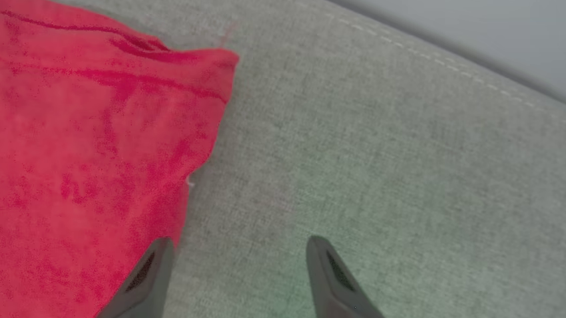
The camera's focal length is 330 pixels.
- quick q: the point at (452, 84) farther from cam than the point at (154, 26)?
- Yes
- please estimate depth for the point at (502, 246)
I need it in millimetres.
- About 155 mm
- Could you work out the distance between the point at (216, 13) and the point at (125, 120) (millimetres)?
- About 65 mm
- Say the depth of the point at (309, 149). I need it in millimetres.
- About 149 mm
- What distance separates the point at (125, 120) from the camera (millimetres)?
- About 130 mm
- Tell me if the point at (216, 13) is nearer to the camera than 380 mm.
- Yes
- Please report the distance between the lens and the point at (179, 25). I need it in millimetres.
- About 149 mm
